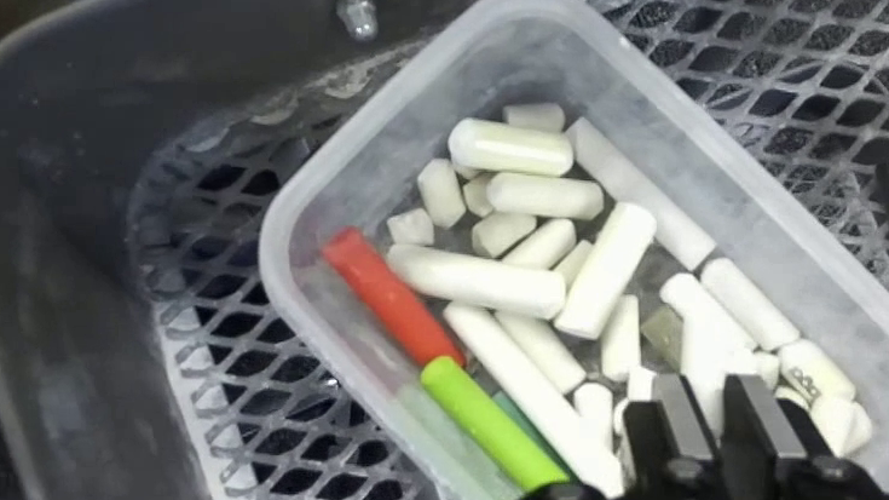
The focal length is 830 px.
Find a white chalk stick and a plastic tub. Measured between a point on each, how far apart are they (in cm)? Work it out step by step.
White chalk stick: at (444, 275), depth: about 19.4 cm
Plastic tub: at (530, 49), depth: about 18.1 cm
Offset across the image: about 5.3 cm
Depth offset = 19.4 - 18.1 = 1.3 cm
Straight-line distance = sqrt(offset across the image^2 + depth offset^2) = sqrt(5.3^2 + 1.3^2) = 5.5 cm
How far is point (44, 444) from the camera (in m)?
0.153
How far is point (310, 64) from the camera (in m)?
0.207
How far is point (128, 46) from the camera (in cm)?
16.7
